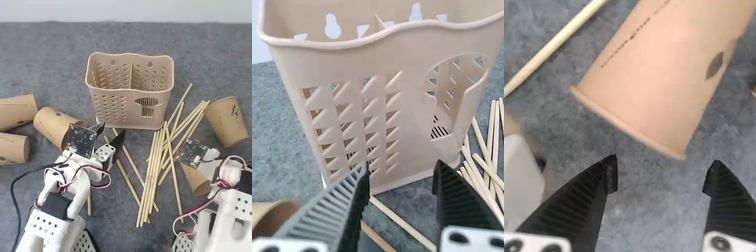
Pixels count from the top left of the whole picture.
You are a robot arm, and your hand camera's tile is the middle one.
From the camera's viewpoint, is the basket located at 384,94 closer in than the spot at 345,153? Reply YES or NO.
YES
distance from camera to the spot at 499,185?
21.9 centimeters
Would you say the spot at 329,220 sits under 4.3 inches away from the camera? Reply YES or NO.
YES
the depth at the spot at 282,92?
35.3 centimeters
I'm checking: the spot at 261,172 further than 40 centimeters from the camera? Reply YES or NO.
NO
